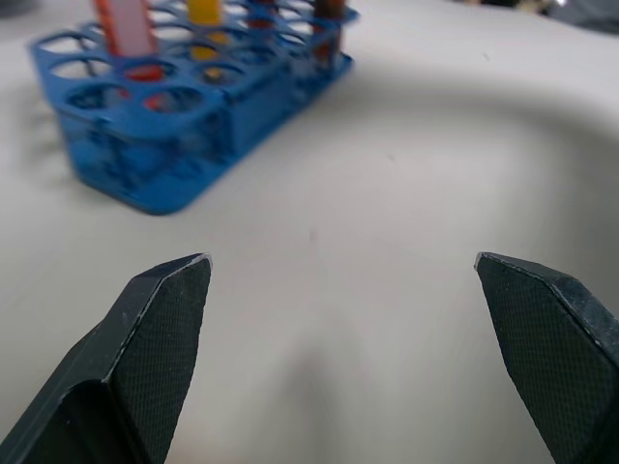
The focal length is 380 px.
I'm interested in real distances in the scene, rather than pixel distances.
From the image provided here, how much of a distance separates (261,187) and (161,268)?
136 mm

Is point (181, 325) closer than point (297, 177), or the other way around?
point (181, 325)

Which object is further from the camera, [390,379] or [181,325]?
[390,379]

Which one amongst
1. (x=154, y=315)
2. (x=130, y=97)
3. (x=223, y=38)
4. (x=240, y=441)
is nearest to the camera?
(x=154, y=315)

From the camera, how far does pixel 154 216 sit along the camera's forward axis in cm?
19.5

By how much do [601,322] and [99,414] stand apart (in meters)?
0.081

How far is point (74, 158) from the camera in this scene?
0.206 m

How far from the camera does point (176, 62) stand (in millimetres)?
219

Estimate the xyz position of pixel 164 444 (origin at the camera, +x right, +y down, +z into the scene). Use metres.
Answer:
(-0.026, 0.039, 0.070)

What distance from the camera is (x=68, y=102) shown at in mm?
189

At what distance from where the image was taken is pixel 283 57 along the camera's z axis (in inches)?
9.39

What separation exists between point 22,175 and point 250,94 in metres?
0.135

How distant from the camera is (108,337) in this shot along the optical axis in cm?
6.1

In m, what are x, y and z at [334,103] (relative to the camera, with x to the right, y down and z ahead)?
(0.019, -0.100, 0.296)

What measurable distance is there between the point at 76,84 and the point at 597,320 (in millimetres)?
234

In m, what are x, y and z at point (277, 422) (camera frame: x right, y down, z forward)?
(-0.010, 0.060, 0.121)

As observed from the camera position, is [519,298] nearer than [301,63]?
Yes

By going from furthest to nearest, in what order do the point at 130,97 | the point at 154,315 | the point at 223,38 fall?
1. the point at 223,38
2. the point at 130,97
3. the point at 154,315

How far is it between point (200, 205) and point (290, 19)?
17.9 centimetres

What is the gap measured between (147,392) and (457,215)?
7.05 inches

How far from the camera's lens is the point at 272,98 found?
0.820 feet

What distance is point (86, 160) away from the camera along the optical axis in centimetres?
20.4

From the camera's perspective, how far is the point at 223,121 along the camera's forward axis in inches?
8.28
